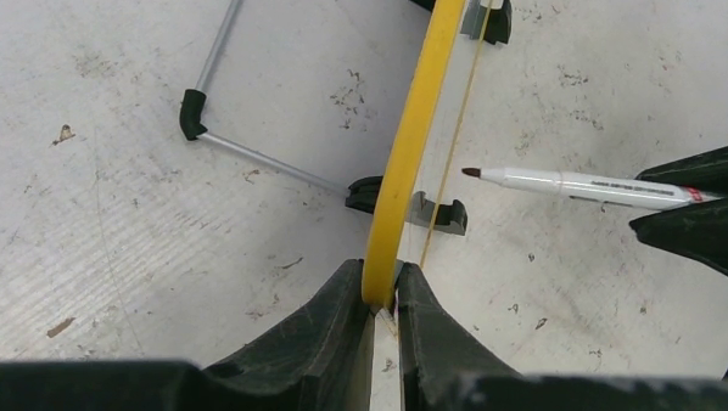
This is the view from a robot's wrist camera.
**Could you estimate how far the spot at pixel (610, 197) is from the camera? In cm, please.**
That's 18.5 centimeters.

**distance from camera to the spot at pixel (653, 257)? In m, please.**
Roughly 0.391 meters from the viewpoint.

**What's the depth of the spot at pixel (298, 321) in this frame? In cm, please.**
9.8 centimeters from the camera.

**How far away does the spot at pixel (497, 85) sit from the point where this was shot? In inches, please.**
14.3 inches or so.

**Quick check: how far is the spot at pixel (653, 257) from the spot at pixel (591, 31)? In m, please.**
About 0.184 meters apart.

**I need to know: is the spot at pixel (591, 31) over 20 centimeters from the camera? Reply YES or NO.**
YES

